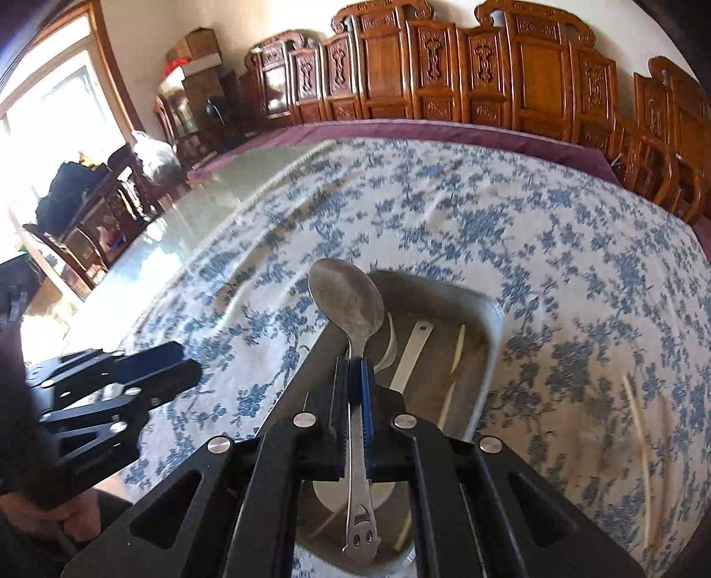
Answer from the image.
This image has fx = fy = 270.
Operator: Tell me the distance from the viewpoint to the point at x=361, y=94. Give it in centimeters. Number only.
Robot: 107.0
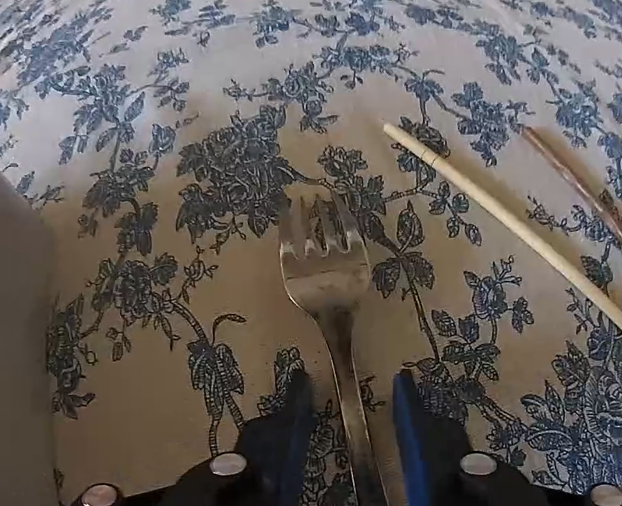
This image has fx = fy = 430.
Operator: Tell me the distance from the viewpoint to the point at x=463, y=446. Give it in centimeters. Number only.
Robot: 8.1
